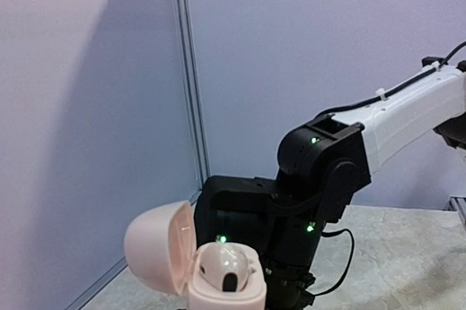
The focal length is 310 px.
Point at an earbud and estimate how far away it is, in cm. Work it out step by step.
Pixel: (224, 267)
Endpoints: (199, 267), (249, 267)
Size in the image = 249 - 199 = 50 px
Actual size ≈ 1.2 cm
Depth = focal length · actual size / size in the image = 310 · 1.2 / 50 = 7.4 cm
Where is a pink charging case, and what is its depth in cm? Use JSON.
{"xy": [162, 254], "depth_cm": 6.9}
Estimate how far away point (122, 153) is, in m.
0.638
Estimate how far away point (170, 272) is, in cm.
6.9
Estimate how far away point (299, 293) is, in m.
0.287
